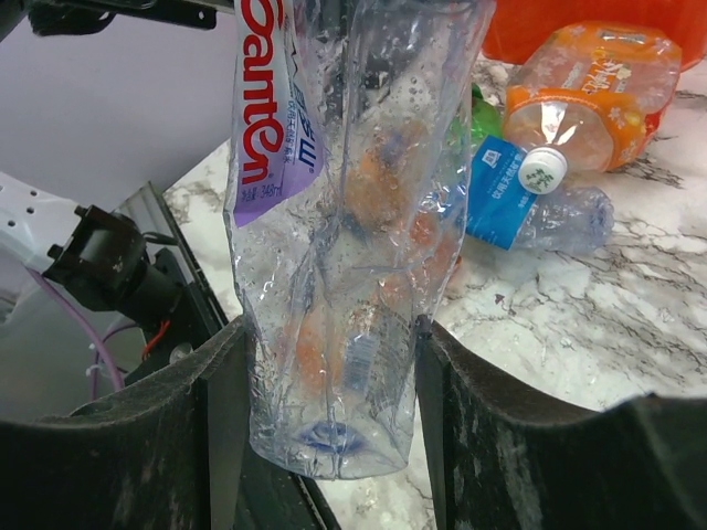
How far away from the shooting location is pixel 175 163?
2.355 feet

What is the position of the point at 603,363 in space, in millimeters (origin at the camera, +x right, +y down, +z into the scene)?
(173, 67, 301)

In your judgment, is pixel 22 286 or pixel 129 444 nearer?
pixel 129 444

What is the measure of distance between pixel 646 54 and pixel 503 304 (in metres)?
0.244

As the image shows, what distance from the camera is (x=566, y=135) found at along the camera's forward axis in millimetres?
317

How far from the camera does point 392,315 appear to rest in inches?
5.08

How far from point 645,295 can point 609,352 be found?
5.3 cm

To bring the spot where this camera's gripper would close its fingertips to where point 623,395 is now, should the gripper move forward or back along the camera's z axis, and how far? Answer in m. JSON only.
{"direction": "forward", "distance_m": 0.136}

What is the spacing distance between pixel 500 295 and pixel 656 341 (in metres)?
0.112

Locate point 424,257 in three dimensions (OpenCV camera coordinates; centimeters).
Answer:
(2.0, -0.3, 12.7)

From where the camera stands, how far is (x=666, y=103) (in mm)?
326

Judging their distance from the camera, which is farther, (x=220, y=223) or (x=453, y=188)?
(x=220, y=223)

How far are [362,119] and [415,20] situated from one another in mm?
29

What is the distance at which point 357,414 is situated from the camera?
0.438 ft

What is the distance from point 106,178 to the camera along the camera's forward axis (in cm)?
67.5

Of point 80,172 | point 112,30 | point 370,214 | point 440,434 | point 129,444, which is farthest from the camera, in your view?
point 80,172

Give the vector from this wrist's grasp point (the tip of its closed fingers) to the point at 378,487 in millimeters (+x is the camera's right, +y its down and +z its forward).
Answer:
(22, 143, 169)

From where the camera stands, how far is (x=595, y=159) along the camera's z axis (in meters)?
0.324

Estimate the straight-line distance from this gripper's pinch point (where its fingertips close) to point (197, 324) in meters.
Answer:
0.374

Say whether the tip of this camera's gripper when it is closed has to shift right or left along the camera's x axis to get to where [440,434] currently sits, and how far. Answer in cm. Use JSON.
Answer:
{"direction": "right", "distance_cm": 2.5}

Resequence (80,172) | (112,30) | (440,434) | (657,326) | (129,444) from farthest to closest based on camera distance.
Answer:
(80,172) > (112,30) > (657,326) > (440,434) > (129,444)

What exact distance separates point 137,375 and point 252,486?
0.685ft

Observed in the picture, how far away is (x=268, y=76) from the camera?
0.105 metres

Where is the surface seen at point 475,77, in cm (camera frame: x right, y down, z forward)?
(14.4, -23.1, 52.1)

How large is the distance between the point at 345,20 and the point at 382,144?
0.032 m

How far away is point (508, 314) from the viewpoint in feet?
1.143
